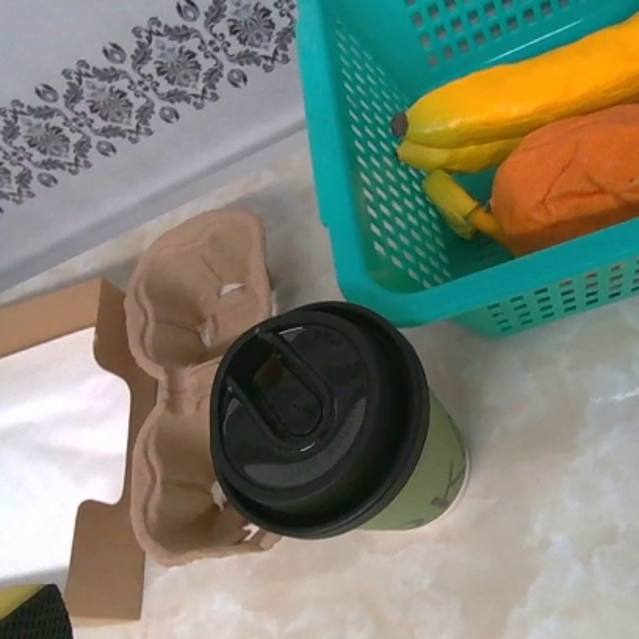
If a wipe transition reveals the image starting from the right edge, is the gripper revealed after or before the brown pulp cup carrier at 198,293?
Options: after | before
Answer: before
Turn the image a quarter turn counterclockwise. Which of the black-lidded green cup at 334,439 or the brown pulp cup carrier at 198,293 would then be further left?
Options: the brown pulp cup carrier | the black-lidded green cup
Answer: the brown pulp cup carrier
If the gripper drifted off the brown pulp cup carrier at 198,293 and ended up over the black-lidded green cup at 334,439, which way did it drift, left or right?
Options: left | right
Answer: right
When painting this scene from back to front, would the brown pulp cup carrier at 198,293 be painted before the black-lidded green cup at 334,439?
Options: yes | no
Answer: yes
